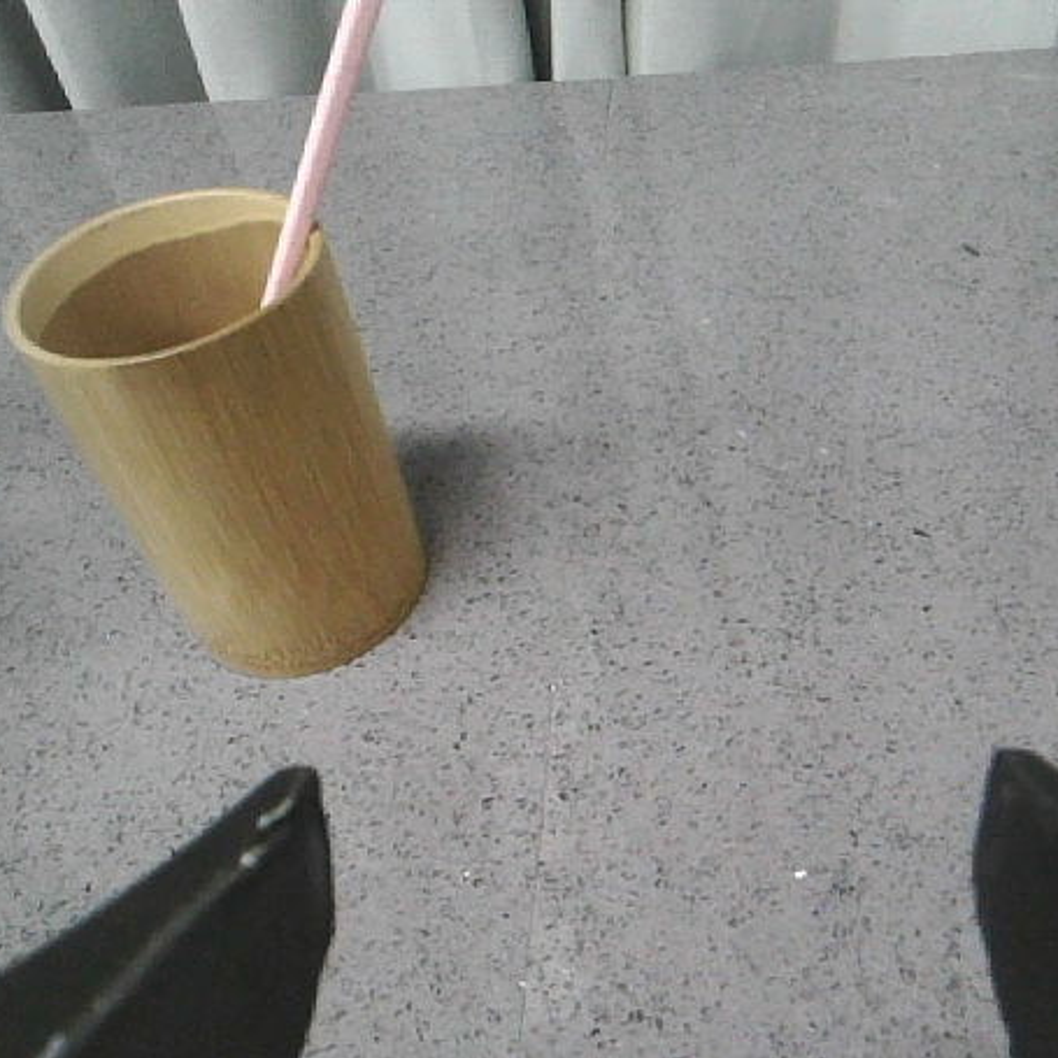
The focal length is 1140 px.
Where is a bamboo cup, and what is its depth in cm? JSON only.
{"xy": [226, 419], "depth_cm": 28.7}
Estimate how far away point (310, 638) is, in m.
0.351
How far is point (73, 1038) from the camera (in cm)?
6.8
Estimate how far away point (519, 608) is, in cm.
37.7
